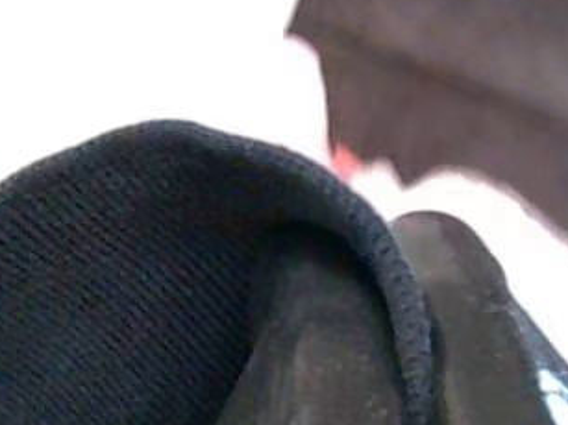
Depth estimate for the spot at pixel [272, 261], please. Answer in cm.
8.3 centimeters
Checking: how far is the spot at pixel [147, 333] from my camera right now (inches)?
3.7 inches
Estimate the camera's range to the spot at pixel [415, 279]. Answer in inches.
2.7 inches
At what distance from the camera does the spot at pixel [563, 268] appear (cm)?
68.5 centimeters
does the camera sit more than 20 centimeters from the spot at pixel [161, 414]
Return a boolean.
false
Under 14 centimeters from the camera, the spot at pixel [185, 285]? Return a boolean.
true
